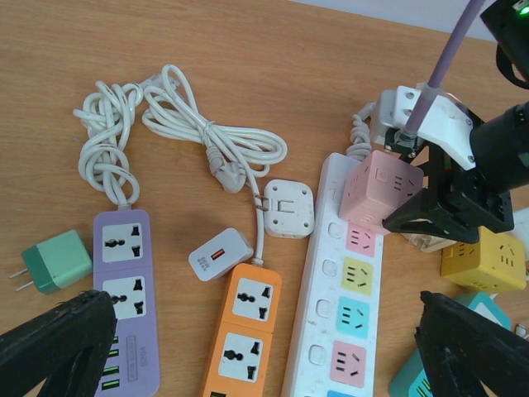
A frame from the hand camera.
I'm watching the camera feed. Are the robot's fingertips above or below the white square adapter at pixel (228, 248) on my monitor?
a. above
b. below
b
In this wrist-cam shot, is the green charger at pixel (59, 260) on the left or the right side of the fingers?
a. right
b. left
b
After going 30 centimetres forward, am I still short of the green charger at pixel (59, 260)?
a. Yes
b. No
b
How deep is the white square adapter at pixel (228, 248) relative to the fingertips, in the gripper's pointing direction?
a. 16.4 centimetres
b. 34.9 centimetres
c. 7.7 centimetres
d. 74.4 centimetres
a
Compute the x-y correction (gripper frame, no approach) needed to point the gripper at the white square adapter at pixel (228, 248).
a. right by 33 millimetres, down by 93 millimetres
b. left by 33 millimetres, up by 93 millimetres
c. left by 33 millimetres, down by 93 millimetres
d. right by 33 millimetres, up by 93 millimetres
c
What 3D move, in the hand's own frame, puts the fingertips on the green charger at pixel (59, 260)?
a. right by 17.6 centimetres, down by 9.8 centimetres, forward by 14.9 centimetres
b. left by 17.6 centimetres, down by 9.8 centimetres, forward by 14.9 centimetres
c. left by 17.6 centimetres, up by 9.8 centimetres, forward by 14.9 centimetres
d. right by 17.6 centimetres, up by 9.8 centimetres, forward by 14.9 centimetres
b
